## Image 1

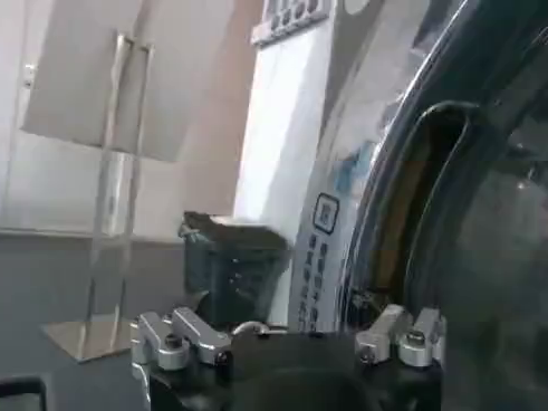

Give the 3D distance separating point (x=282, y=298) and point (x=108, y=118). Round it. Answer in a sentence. I get 3 feet.
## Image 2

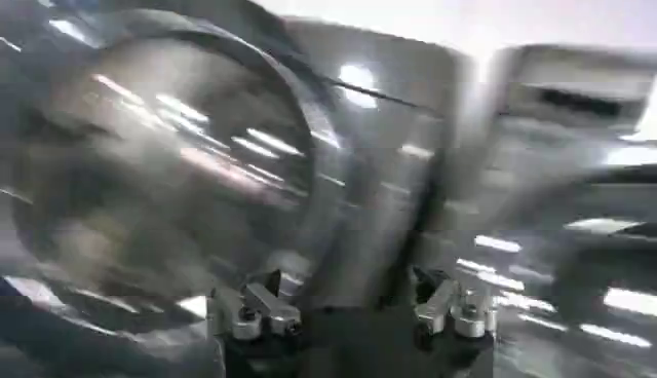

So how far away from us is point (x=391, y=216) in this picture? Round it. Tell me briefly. Roughly 2 feet.
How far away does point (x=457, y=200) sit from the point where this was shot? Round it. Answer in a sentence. That's 2 feet.
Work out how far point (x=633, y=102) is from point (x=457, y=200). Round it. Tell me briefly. Roughly 1 foot in a straight line.
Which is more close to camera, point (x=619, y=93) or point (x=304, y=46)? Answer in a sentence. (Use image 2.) That would be point (x=619, y=93).
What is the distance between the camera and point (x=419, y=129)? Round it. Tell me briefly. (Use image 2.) 2 feet from the camera.
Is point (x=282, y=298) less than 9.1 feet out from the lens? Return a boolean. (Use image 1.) true
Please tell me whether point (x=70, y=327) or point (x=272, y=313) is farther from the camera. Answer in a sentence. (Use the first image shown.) I think point (x=272, y=313).
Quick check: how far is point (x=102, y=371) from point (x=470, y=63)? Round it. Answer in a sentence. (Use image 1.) That's roughly 4 feet.
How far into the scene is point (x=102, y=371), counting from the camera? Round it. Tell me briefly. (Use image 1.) About 3 feet from the camera.
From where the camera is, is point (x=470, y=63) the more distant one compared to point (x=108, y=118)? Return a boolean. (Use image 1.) false
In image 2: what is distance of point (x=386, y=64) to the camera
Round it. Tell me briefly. Roughly 2 feet from the viewpoint.
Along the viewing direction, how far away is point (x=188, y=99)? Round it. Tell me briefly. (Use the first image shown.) Maybe 4 feet.
